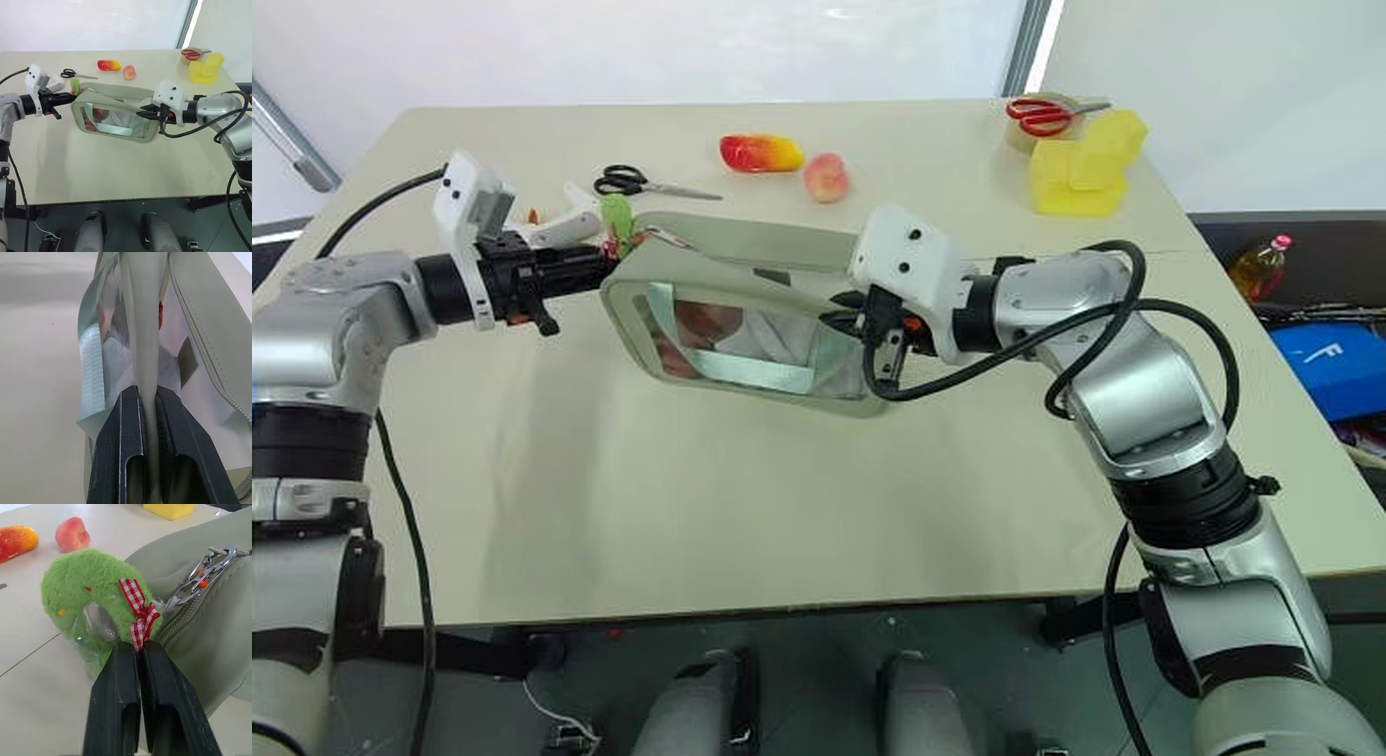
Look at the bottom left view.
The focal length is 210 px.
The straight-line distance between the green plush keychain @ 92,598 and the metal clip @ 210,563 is 6 centimeters.
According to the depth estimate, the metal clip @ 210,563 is 10 centimeters from the camera.
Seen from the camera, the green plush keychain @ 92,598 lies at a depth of 9 centimeters.
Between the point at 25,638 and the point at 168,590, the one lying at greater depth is the point at 25,638.
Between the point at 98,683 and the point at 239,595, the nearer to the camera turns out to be the point at 98,683.
